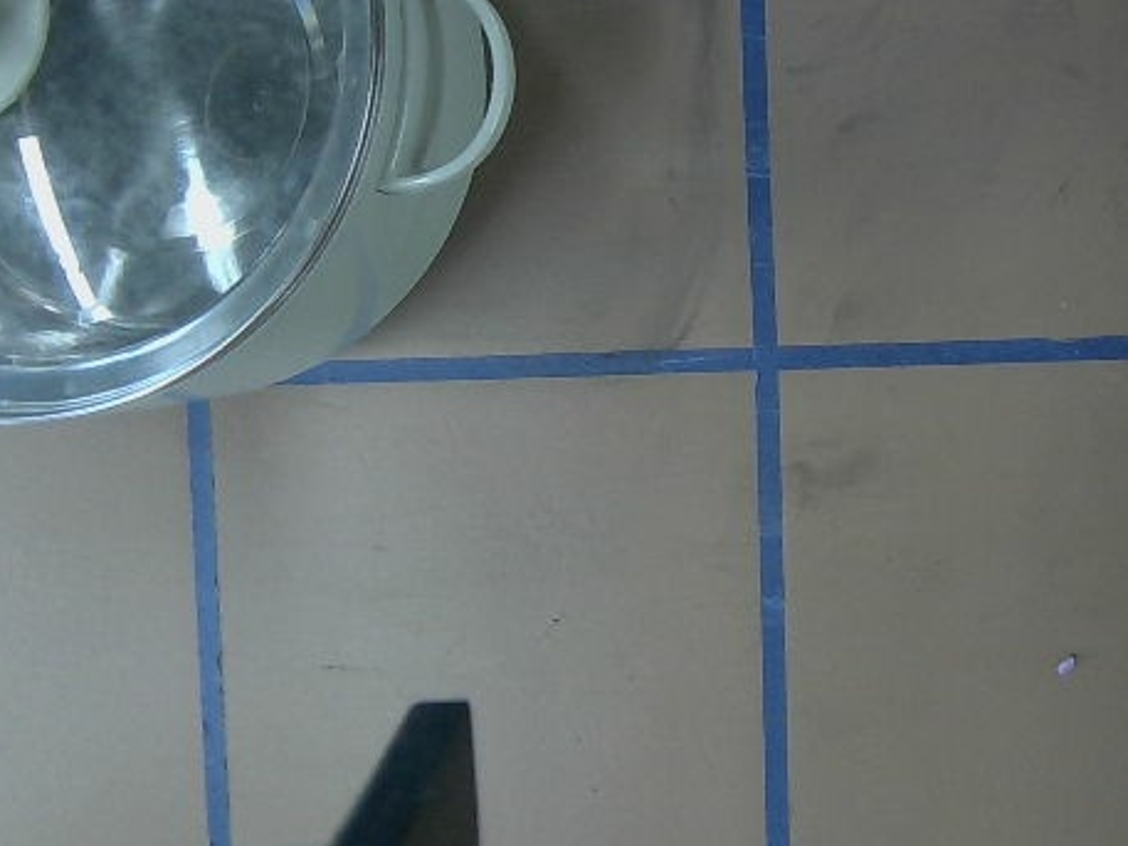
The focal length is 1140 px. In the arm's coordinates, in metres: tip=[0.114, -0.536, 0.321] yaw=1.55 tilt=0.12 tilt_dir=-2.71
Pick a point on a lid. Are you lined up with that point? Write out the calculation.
Lid: pixel (156, 6)
Spot straight below the gripper: (802, 447)
Offset right in the picture ~ -0.229 m
Offset up in the picture ~ 0.169 m
Picture right, in the arm's axes = (cos(yaw), sin(yaw)) = (cos(1.55), sin(1.55)) = (0.021, 1.000)
Picture up, in the arm's axes = (-sin(yaw), cos(yaw)) = (-1.000, 0.021)
Move = offset right * picture right + offset up * picture up = -0.229 * (0.021, 1.000) + 0.169 * (-1.000, 0.021) = (-0.174, -0.225) m
Target = tip + move = (0.114, -0.536) + (-0.174, -0.225) = (-0.060, -0.761) m
Distance to move = sqrt((-0.174)**2 + (-0.225)**2) = 0.284 m
Lined up (within 0.02 m)? 0.284 >= 0.02, so no
